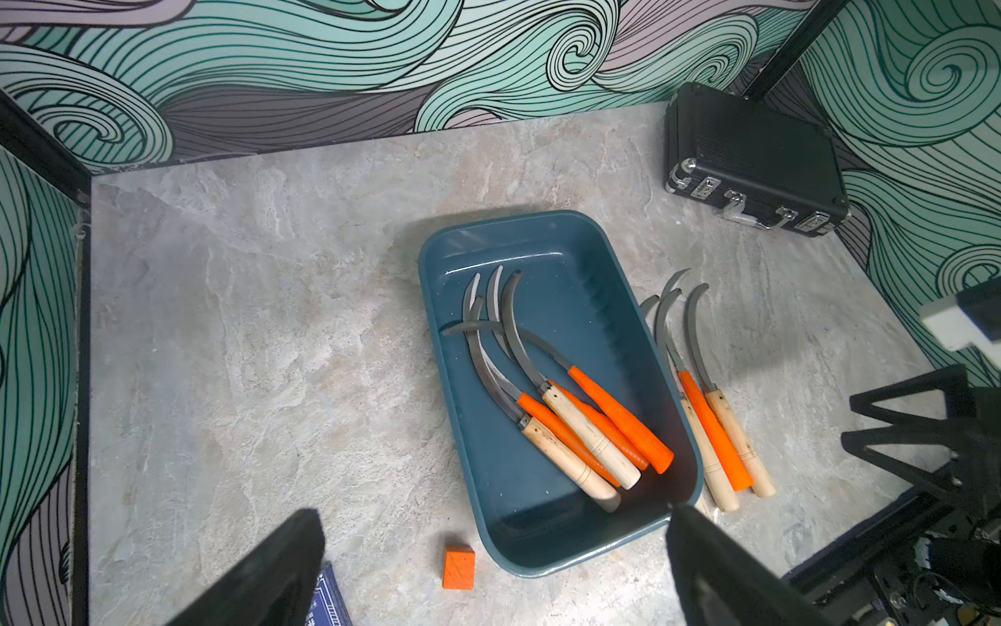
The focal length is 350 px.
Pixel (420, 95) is 0.046 meters above the tabletop.
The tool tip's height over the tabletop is 0.318 meters.
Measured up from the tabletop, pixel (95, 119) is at 0.048 meters.
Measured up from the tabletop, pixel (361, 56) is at 0.099 meters.
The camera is 0.423 meters above the tabletop.
